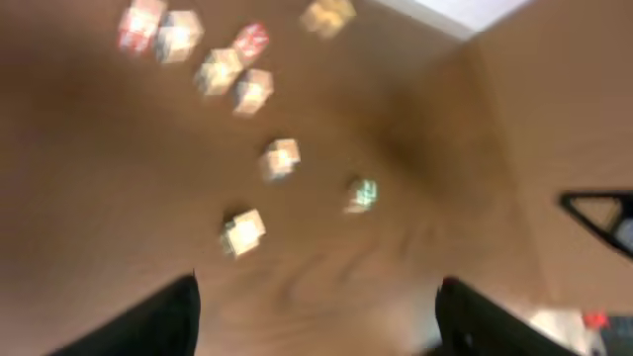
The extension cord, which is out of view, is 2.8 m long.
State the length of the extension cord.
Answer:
The extension cord is 2.8 m long.
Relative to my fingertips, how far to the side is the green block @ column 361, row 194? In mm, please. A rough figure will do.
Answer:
Looks like 68 millimeters right.
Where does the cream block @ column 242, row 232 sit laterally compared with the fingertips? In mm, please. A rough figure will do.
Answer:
My estimate is 84 millimeters left.
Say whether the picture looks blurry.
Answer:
Yes, it looks blurry.
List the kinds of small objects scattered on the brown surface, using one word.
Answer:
Blocks
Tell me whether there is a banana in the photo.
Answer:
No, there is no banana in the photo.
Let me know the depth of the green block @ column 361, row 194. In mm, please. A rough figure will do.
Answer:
Depth: 519 millimeters.
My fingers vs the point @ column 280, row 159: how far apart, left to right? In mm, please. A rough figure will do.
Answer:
Just about 51 millimeters left.
